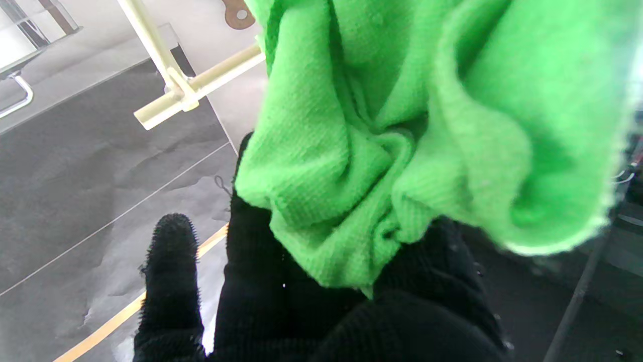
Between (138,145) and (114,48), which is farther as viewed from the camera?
(138,145)

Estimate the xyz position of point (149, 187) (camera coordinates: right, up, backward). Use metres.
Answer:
(-0.271, -0.005, -0.452)

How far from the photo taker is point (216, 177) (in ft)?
1.691

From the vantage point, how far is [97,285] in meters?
0.442

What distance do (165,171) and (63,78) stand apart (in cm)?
17.7

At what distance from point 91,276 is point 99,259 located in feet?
0.094

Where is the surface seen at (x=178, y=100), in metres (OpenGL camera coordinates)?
(-0.108, 0.068, -0.219)

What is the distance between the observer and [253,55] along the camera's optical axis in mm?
244

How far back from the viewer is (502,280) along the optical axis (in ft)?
6.608

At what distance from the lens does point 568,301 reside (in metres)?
1.749

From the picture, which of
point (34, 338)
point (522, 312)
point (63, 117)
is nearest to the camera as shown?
point (63, 117)

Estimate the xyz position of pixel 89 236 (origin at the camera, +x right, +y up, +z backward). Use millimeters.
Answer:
(-348, -80, -423)

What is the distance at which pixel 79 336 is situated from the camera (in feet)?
1.450

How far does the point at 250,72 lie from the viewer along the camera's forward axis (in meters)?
0.510

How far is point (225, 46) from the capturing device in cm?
47.3

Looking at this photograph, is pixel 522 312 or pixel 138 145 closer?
pixel 138 145

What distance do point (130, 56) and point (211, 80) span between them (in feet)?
0.856

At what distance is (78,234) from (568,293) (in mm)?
2544

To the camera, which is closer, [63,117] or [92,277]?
[63,117]

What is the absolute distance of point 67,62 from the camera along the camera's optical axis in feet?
1.175

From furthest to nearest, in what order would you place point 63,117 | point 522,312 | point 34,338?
point 522,312 > point 34,338 > point 63,117

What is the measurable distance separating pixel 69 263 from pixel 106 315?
109 mm

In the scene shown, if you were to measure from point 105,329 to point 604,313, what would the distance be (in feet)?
8.412
